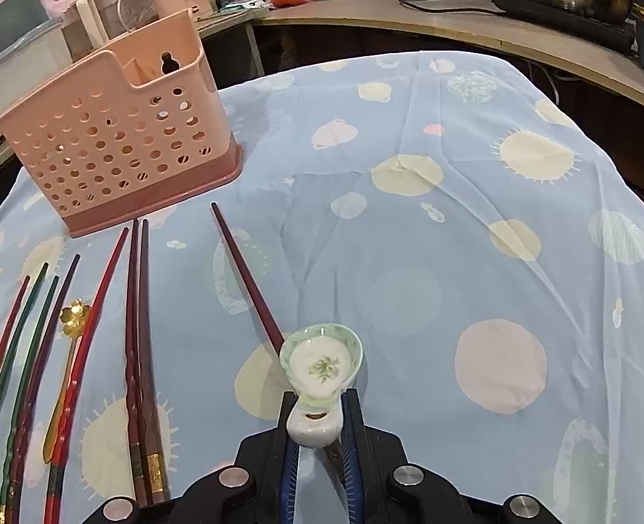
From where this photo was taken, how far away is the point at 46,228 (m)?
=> It's roughly 0.342 m from the lens.
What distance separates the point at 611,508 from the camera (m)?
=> Its depth is about 0.097 m.
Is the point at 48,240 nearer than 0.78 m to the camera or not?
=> Yes
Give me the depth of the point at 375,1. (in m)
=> Around 0.731 m.
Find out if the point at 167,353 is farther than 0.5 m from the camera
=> No
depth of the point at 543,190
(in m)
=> Around 0.228 m.
